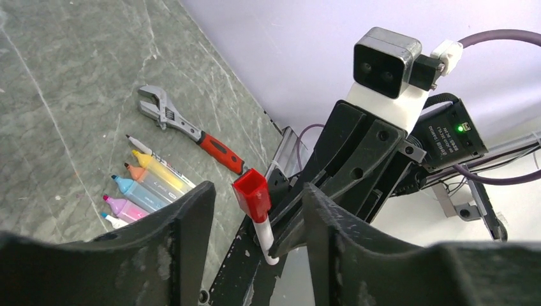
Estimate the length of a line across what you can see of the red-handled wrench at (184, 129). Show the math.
Actual size ≈ 21.1 cm
Endpoints: (139, 89), (231, 171)
Apparent size = √((231 − 139)² + (171 − 89)²) = 123 px
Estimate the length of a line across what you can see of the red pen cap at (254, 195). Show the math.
Actual size ≈ 1.5 cm
Endpoints: (238, 202), (268, 191)
Apparent size = √((268 − 238)² + (202 − 191)²) = 32 px
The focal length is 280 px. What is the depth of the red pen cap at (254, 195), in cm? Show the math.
Depth = focal length × actual size / apparent size = 280 × 1.5 / 32 = 13.1 cm
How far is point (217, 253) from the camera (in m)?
0.427
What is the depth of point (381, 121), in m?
0.200
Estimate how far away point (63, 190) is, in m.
0.302
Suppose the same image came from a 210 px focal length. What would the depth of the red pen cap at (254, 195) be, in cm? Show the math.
Depth = focal length × actual size / apparent size = 210 × 1.5 / 32 = 9.8 cm
